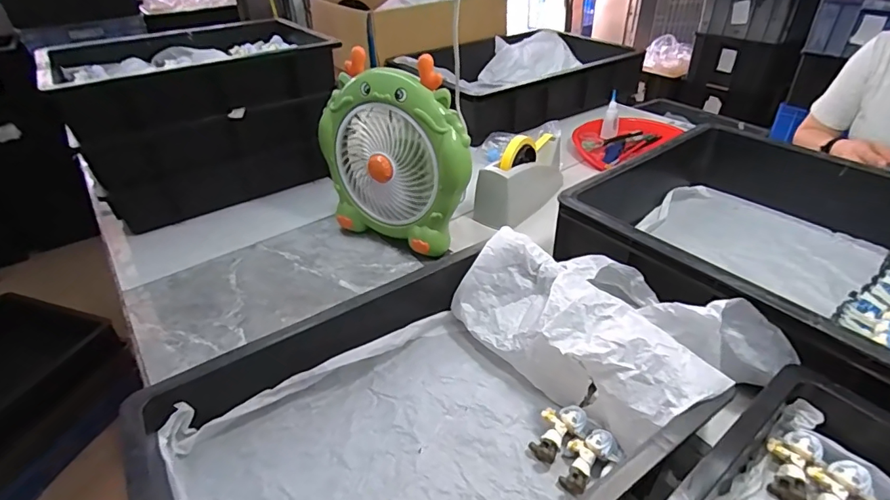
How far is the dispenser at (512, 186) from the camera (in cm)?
82.3
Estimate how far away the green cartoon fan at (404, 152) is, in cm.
69.5
